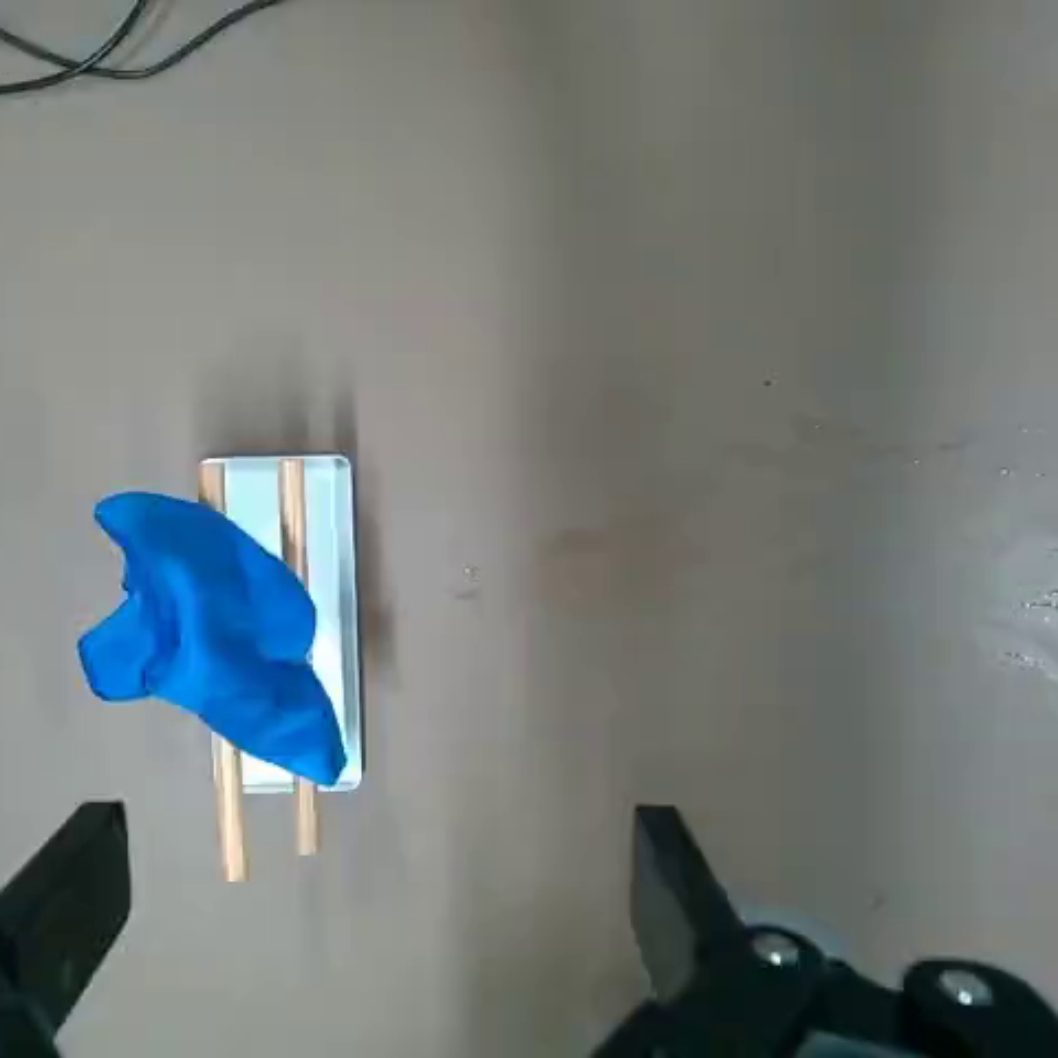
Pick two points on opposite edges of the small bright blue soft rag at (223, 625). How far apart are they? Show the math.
True size ~ 9.3 cm
Opposite edges: (190, 711), (256, 543)
Size in pixels = sqrt((256 - 190)**2 + (711 - 543)**2) = 180 px
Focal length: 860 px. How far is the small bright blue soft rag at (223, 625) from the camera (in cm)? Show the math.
Depth = focal length * true size / size in pixels = 860 * 9.3 / 180 = 44.4 cm
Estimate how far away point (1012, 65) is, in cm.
57.1
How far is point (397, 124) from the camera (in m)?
0.572
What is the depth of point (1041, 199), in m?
0.581
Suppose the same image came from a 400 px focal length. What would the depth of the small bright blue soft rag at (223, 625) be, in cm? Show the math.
Depth = focal length * true size / size in pixels = 400 * 9.3 / 180 = 20.7 cm
